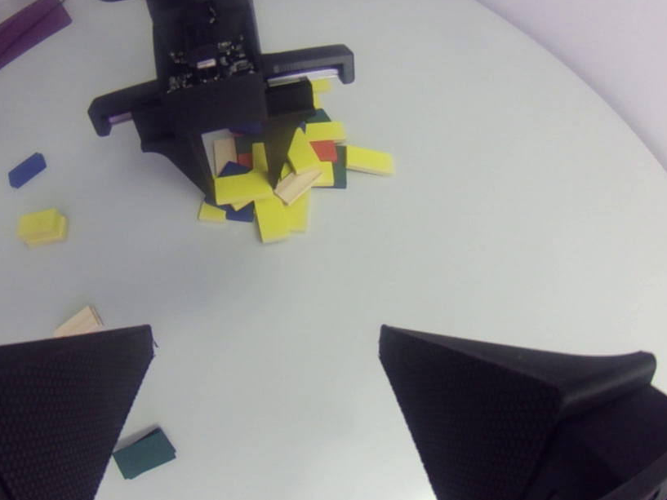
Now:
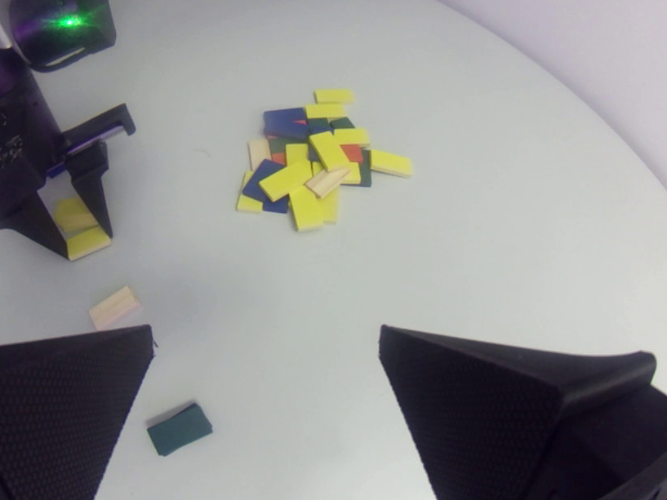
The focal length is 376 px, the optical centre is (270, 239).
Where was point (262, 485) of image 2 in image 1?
out of view
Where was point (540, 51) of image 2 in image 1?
[538, 30]
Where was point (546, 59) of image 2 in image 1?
[544, 38]
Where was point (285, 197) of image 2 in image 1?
[249, 205]
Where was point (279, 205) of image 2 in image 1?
[243, 213]
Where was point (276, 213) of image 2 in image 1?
[240, 222]
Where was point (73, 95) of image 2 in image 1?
[39, 102]
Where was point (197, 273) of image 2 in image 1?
[158, 290]
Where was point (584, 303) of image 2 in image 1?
[581, 312]
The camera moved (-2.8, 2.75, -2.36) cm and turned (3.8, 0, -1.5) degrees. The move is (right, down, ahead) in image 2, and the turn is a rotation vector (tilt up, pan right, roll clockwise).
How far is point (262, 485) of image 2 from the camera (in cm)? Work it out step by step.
In image 1: out of view, so can't triangulate
Depth by eye ≈ 21.3 cm
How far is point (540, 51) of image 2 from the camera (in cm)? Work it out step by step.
In image 1: (538, 30)
Lens distortion: too large to triangulate
Depth by eye ≈ 45.7 cm
